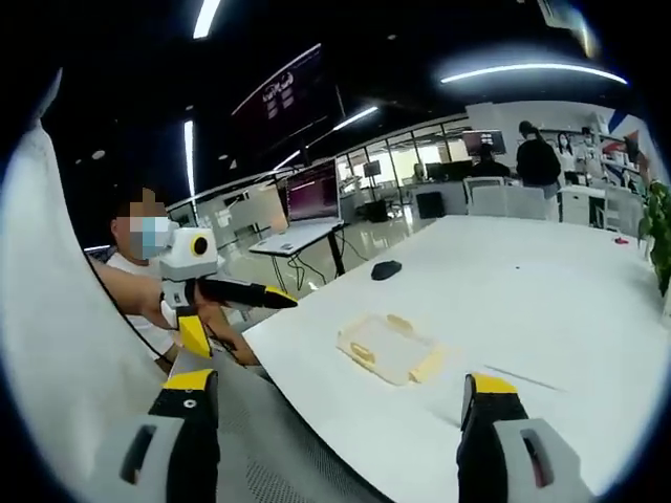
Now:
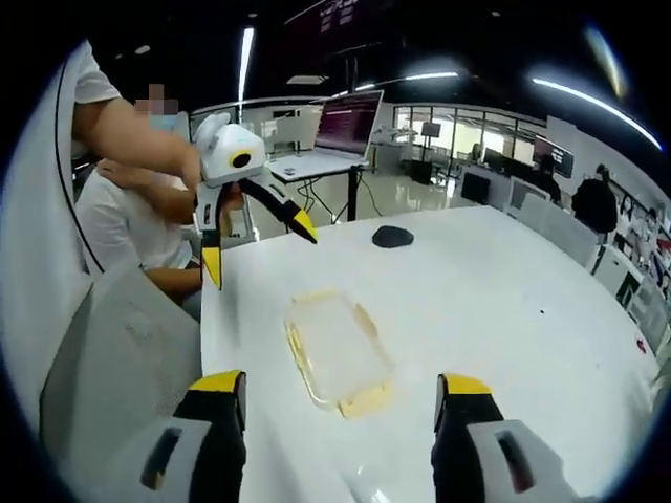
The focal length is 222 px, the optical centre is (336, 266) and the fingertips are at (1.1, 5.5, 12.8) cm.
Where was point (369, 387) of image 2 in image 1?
[423, 359]
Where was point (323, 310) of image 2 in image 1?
[367, 329]
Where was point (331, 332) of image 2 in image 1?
[380, 340]
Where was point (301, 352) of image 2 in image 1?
[370, 357]
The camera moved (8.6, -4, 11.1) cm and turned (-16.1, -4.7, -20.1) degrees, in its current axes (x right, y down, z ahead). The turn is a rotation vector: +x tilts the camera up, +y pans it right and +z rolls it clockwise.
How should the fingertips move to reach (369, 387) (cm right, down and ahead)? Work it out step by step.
Same point in image 1: (423, 359)
Lens distortion: large, but it has little effect on this depth
Without the rotation = (423, 359) rotated by (16.1, 4.7, 20.1) degrees = (410, 320)
Shift in y = 320 − 387 = -67 px
Pixels from centre = 320 − 266 = 54 px
Depth = (focal length × move down − pixels from centre × move ahead) / shift = (222 × (-4) − 54 × 11.1) / (-67) = (-888 − 599.4) / (-67) = -1487.4 / (-67) = 22.2 cm
Right of the camera ≈ 3.7 cm
Down from the camera ≈ 13.7 cm
From the fingertips = (right, down, depth) − fingertips = (3.7, 13.7, 22.2) − (1.1, 5.5, 12.8) = (2.6, 8.2, 9.4) cm
If I closed now, would that point be between the fingertips? no
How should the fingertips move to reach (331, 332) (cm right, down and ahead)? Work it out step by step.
Same point in image 1: (380, 340)
Lens distortion: small
Without the rotation = (380, 340) rotated by (16.1, 4.7, 20.1) degrees = (379, 290)
Shift in x = 379 − 331 = 48 px
Pixels from centre = 379 − 336 = 43 px
Depth = (focal length × move right − pixels from centre × move ahead) / shift = (222 × 8.6 − 43 × 11.1) / 48 = (1909.2 − 477.3) / 48 = 1431.9 / 48 = 29.8 cm
Right of the camera ≈ -0.7 cm
Down from the camera ≈ 9.2 cm
From the fingertips = (right, down, depth) − fingertips = (-0.7, 9.2, 29.8) − (1.1, 5.5, 12.8) = (-1.8, 3.7, 17.0) cm
If I closed now, would that point be between the fingertips? no
